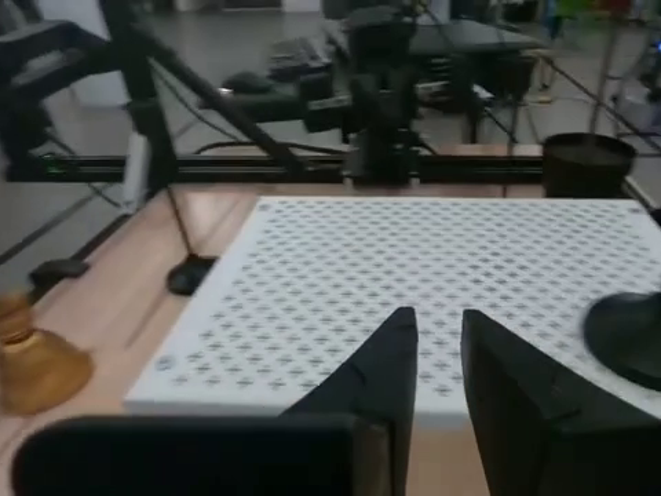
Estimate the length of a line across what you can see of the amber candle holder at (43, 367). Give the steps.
Actual span: about 9.6 cm
Edges: (15, 295), (54, 406)
Apparent span = sqrt((54 - 15)^2 + (406 - 295)^2) = 118 px
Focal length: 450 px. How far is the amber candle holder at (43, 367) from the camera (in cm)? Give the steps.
Distance from the camera = focal length * actual span / apparent span = 450 * 9.6 / 118 = 36.6 cm
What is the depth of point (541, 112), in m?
3.562
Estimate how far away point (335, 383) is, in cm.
6.8
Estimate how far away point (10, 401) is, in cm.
35.9
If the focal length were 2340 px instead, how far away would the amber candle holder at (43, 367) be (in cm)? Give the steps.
Distance from the camera = focal length * actual span / apparent span = 2340 * 9.6 / 118 = 190.4 cm
